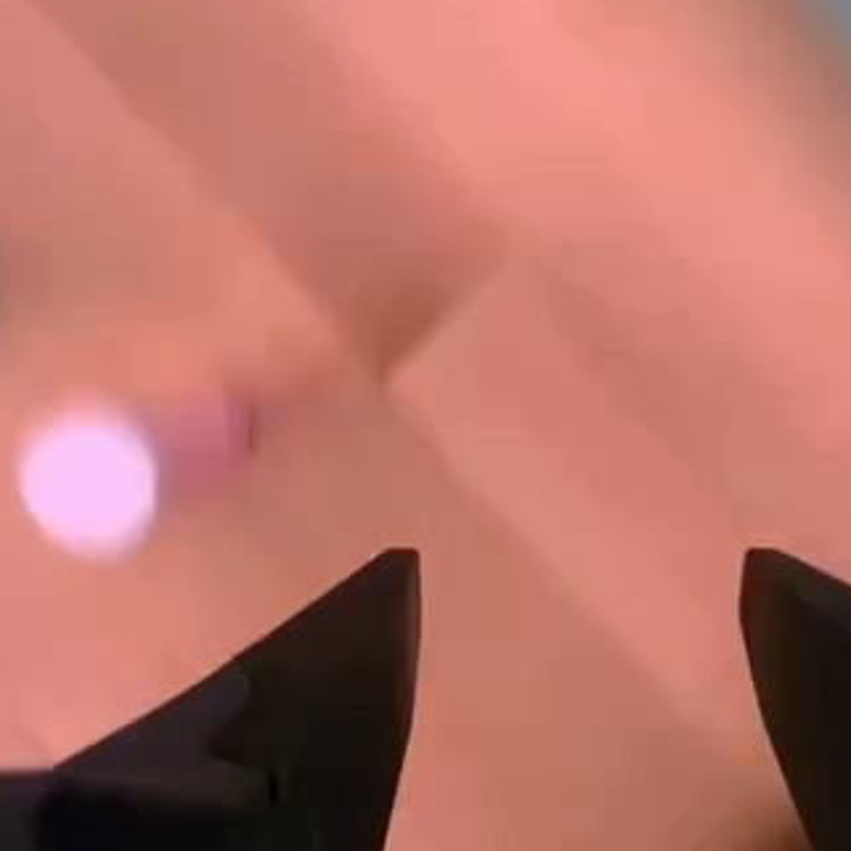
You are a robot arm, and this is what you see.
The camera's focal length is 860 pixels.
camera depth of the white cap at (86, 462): 150 mm
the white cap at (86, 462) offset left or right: 87 mm left
